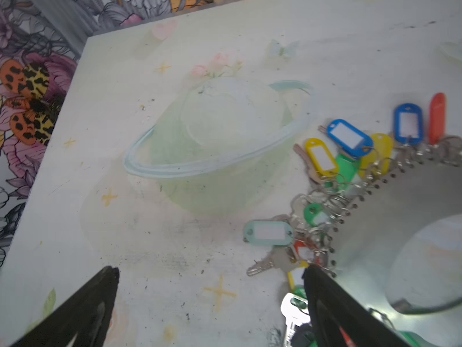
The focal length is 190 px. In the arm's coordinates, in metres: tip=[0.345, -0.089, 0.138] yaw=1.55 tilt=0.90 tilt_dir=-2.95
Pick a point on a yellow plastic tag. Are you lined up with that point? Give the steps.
Yellow plastic tag: at (324, 163)
Spot straight below the gripper: (238, 266)
Offset right in the picture ≈ 0.102 m
Offset up in the picture ≈ 0.097 m
Picture right, in the arm's axes = (cos(yaw), sin(yaw)) = (cos(1.55), sin(1.55)) = (0.021, 1.000)
Picture up, in the arm's axes = (-sin(yaw), cos(yaw)) = (-1.000, 0.021)
Move = offset right × picture right + offset up × picture up = 0.102 × (0.021, 1.000) + 0.097 × (-1.000, 0.021) = (-0.095, 0.104) m
New position = tip + move = (0.345, -0.089) + (-0.095, 0.104) = (0.250, 0.015) m
Distance to move = √((-0.095)² + 0.104²) = 0.141 m
Lined up (within 0.02 m)? 0.141 ≥ 0.02, so no
